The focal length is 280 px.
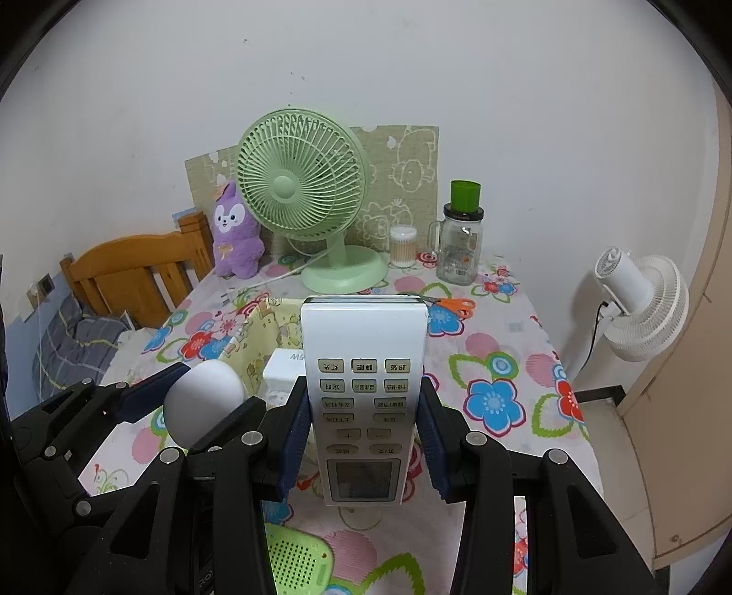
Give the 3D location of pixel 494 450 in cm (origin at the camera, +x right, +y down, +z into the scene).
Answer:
(3.9, 4.0, 7.0)

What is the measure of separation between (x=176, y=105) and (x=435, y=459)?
2.661 feet

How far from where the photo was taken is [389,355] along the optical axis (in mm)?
102

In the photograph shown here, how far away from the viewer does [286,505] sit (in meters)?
0.23

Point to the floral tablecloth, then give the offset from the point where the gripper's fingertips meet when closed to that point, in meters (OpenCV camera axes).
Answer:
(494, 398), offset (0.160, 0.068, 0.182)

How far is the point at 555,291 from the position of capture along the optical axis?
659 millimetres

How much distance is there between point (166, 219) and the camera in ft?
2.05

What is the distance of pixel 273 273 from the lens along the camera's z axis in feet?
1.97

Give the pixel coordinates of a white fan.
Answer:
(645, 306)

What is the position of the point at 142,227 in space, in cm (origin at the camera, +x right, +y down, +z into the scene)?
(-68.5, -26.6, 63.9)

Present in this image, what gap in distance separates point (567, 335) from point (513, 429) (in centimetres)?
68.7

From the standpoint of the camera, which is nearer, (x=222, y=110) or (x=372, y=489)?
(x=372, y=489)

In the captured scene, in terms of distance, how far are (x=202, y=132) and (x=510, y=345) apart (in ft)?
2.54

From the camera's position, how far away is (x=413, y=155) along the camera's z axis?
51.0 centimetres

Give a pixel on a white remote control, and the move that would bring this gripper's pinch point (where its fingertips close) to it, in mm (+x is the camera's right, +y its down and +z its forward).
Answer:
(363, 389), offset (-1, -7, -23)

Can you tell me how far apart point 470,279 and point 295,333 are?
33.5 centimetres

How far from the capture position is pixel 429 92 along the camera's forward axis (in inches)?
16.50

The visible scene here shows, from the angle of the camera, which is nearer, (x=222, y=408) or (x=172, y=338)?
(x=222, y=408)

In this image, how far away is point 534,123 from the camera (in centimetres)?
41.6

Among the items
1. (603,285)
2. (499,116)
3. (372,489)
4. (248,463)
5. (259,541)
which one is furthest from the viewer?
(603,285)
